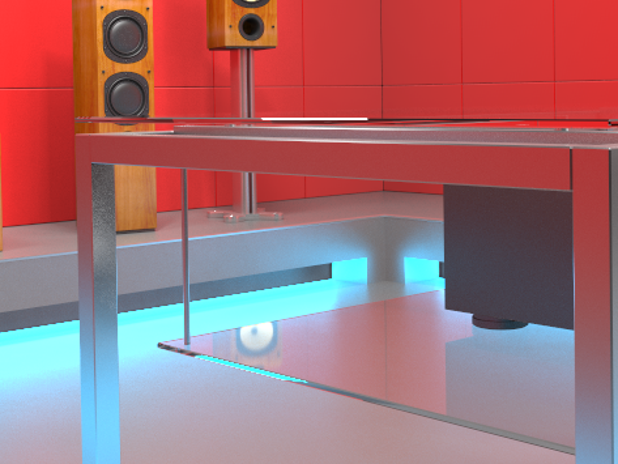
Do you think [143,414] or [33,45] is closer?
[143,414]

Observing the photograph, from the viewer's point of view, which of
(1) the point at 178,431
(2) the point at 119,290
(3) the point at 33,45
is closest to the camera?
(1) the point at 178,431

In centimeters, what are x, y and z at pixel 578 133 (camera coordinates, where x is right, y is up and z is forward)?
(17, 6, 73)

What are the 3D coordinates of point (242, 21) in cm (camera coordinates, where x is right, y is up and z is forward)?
(-24, 77, 419)

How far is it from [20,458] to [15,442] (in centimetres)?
11

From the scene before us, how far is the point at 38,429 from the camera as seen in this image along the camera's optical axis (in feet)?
8.36

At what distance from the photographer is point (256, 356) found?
1022 mm

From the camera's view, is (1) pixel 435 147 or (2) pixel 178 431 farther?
(2) pixel 178 431

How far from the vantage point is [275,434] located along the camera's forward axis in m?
2.47

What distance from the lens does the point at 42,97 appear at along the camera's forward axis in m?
4.28

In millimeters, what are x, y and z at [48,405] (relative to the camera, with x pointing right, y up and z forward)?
(-600, -398, 2741)

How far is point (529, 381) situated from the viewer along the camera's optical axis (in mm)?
916

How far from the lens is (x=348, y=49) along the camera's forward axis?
17.4 ft

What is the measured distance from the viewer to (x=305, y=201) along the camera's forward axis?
16.5 feet

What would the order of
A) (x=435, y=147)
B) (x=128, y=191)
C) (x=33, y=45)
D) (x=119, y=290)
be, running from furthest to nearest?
1. (x=33, y=45)
2. (x=128, y=191)
3. (x=119, y=290)
4. (x=435, y=147)

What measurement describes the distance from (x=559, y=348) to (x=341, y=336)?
0.20 m

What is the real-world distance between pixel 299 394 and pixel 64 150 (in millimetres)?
1932

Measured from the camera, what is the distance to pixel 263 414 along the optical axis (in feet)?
8.61

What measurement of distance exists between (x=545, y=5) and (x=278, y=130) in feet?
13.1

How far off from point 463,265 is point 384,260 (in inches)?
131

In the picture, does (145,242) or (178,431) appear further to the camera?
(145,242)

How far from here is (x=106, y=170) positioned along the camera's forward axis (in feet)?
3.34

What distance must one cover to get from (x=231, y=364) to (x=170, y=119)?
22 centimetres
